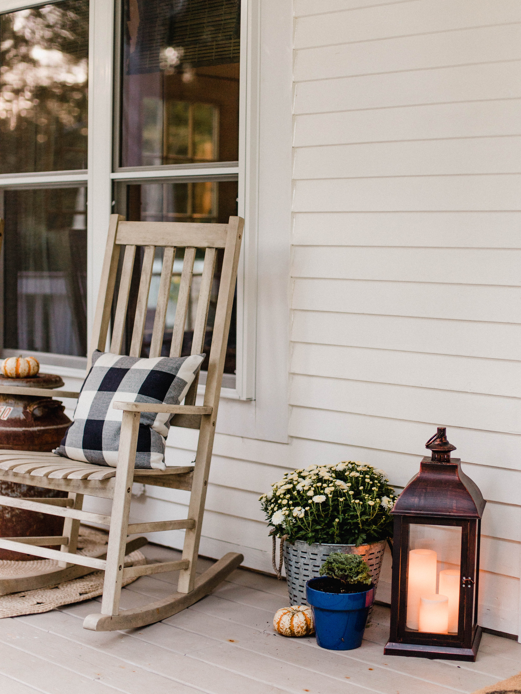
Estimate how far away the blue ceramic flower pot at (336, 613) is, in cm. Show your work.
Edges: (329, 577), (329, 649)
Actual size ≈ 19.7 cm
Size in pixels = 649 − 577 = 72 px
Focal length ≈ 870 px
Distance from the camera = focal length × actual size / size in pixels = 870 × 19.7 / 72 = 238.0 cm
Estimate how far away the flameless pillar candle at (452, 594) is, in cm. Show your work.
Edges: (451, 569), (449, 633)
Actual size ≈ 17.4 cm
Size in pixels = √((451 − 449)² + (633 − 569)²) = 64 px
Distance from the camera = focal length × actual size / size in pixels = 870 × 17.4 / 64 = 236.5 cm
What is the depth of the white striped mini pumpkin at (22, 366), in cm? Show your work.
Edges: (0, 369), (39, 369)
Actual size ≈ 14.4 cm
Size in pixels = 39 − 0 = 39 px
Distance from the camera = focal length × actual size / size in pixels = 870 × 14.4 / 39 = 321.2 cm
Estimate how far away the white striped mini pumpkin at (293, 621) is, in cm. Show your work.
Edges: (273, 621), (313, 621)
Actual size ≈ 11.6 cm
Size in pixels = 313 − 273 = 40 px
Distance from the camera = focal length × actual size / size in pixels = 870 × 11.6 / 40 = 252.3 cm
